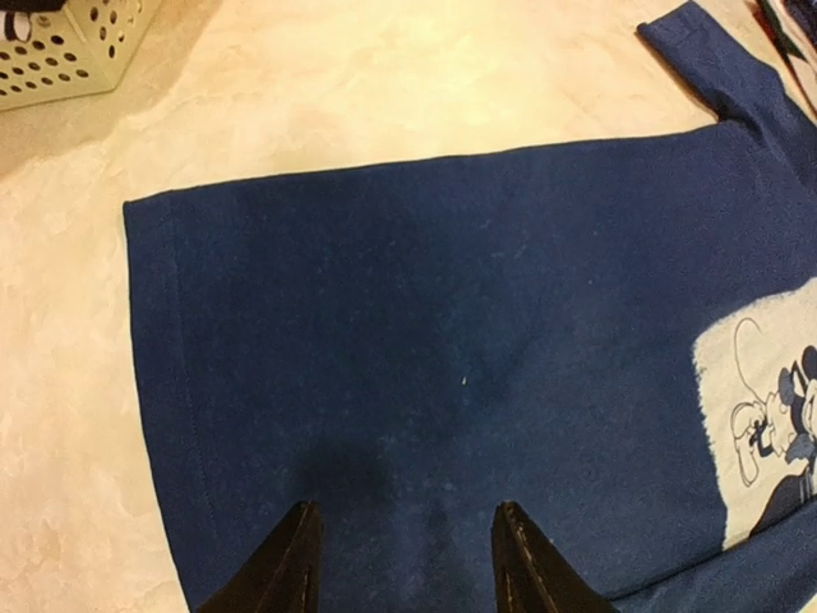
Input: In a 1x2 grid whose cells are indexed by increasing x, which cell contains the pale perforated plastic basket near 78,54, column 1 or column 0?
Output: column 0
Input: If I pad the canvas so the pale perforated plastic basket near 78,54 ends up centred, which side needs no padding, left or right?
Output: right
